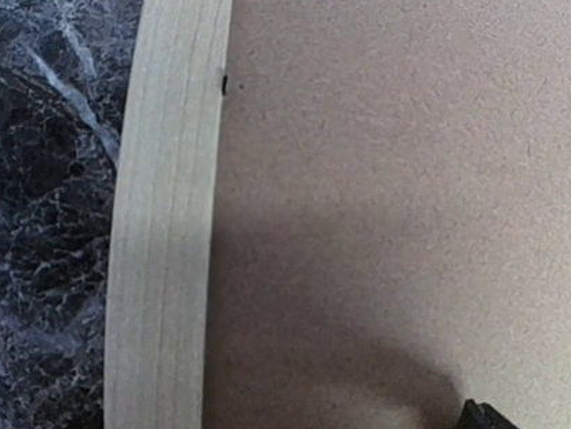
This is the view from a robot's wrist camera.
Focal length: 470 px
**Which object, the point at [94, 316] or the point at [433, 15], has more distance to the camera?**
The more distant is the point at [433, 15].

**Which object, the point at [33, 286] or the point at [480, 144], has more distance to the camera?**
The more distant is the point at [480, 144].

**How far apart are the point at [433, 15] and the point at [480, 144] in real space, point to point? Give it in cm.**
The distance is about 3.8 centimetres.

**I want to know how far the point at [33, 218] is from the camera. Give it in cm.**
About 9.8 centimetres.

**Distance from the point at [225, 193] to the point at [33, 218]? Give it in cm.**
Estimated: 4.5 centimetres.

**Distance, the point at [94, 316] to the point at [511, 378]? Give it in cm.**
My estimate is 10.5 centimetres.

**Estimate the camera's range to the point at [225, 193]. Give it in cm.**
It's 10.2 centimetres away.

